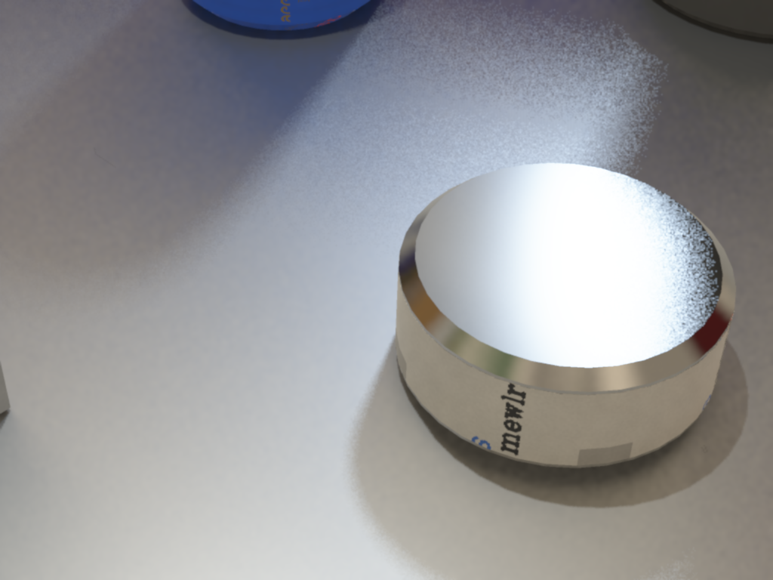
Q: The can @ (562,314) is less than 50 centimetres from camera, true? (yes/no)
A: yes
Q: Estimate the real-world distance between the point at (508,498) and the can @ (562,314).
A: 4.7 centimetres or so.
Q: how far away is the point at (725,430) from the point at (385,295)
A: Close to 9.9 centimetres.
Q: Is the point at (739,292) farther from the camera than the point at (463,347)? (yes/no)
A: yes
Q: For the point at (484,67) and the point at (508,498), how much farther from the camera is the first?
A: It's 13.6 centimetres farther away.
Q: In three-dimensional space, how far apart are the point at (463,347) and the point at (484,67)?
A: Approximately 17.0 centimetres.
